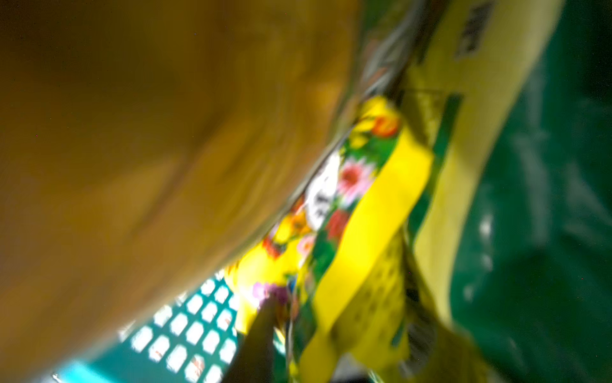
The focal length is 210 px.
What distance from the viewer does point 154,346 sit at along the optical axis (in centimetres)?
11.3

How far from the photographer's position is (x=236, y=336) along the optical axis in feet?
0.438

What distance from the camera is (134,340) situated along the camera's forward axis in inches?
4.43

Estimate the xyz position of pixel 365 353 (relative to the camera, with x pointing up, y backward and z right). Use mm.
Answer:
(-51, -72, 23)

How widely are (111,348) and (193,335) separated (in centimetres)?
3.7

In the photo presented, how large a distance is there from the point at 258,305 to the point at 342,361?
4.3 cm

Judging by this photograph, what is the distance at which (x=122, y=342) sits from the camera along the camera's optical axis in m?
0.109

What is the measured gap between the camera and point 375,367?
0.245 feet

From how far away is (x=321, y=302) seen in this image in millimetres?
76

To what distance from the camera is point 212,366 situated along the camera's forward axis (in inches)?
4.56

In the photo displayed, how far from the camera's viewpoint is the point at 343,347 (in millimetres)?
67

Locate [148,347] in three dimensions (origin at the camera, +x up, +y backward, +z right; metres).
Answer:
(-0.078, -0.112, -0.078)

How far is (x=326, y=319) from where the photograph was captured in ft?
0.237

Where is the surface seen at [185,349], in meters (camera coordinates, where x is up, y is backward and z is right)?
(-0.083, -0.118, -0.061)

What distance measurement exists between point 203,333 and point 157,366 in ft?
0.082
